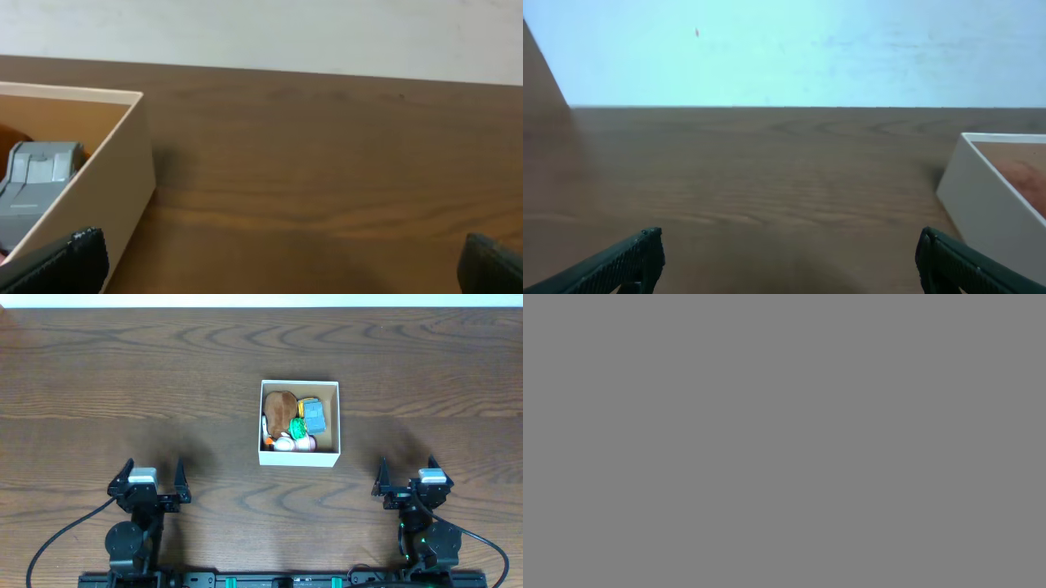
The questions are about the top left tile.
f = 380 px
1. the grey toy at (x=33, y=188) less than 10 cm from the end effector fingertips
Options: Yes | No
No
